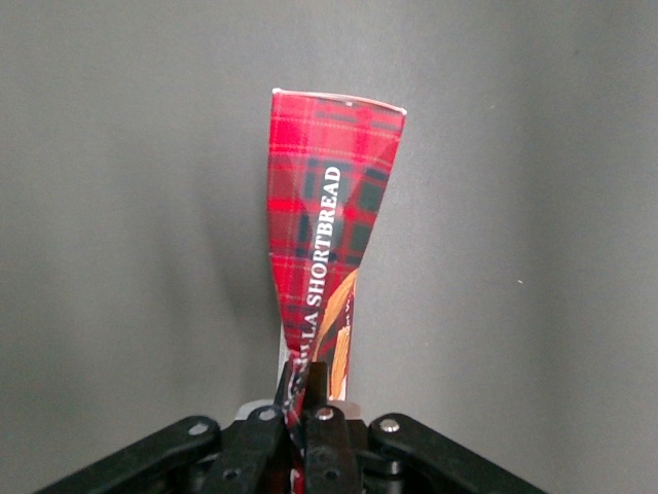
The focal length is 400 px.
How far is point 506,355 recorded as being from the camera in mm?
315

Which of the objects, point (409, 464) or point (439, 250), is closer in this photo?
point (409, 464)

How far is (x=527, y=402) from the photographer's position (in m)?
0.32

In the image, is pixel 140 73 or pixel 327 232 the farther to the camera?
pixel 140 73

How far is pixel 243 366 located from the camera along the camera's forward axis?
1.018 ft

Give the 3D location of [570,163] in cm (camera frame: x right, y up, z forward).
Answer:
(18.2, 6.8, 30.2)

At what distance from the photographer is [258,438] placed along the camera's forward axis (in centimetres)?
10.4

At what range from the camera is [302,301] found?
12.9 centimetres

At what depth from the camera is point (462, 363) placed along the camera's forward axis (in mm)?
315

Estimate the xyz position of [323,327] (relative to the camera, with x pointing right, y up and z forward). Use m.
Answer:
(-0.003, -0.025, 0.132)

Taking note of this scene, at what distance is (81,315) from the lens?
0.30 m

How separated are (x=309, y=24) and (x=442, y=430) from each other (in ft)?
1.08

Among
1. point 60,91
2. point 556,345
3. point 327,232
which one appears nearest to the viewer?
point 327,232

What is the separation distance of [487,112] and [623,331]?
0.671ft

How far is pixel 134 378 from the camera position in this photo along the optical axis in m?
0.31

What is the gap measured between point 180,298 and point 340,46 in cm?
22.3

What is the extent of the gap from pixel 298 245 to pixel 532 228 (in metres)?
0.24
